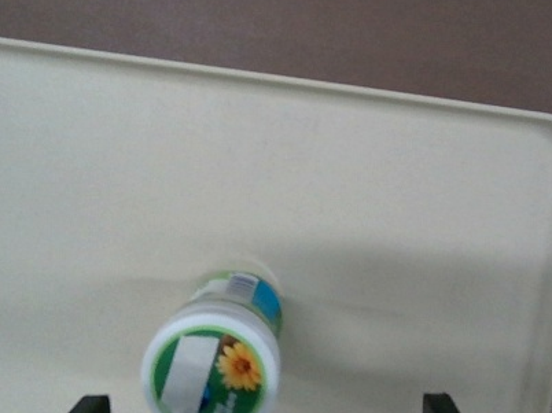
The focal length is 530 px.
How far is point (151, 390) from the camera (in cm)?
20.7
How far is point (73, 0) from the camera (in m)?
0.27
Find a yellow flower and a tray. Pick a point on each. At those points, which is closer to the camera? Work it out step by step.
Yellow flower: pixel (236, 362), depth ~ 20.7 cm
Tray: pixel (54, 191), depth ~ 28.4 cm
Comparison: 20.7 < 28.4
Closer: yellow flower
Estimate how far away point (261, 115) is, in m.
0.28
